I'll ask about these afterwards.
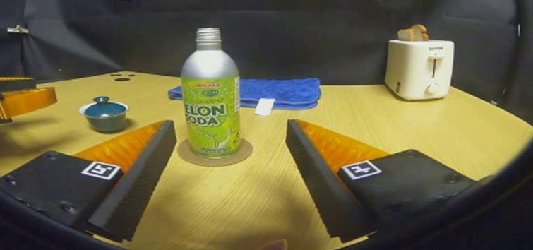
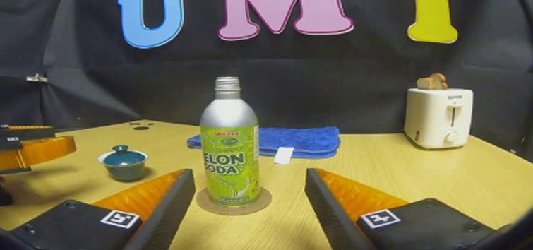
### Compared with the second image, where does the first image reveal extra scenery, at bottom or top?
Bottom

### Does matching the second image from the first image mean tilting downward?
No

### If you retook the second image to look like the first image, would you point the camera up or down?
Down

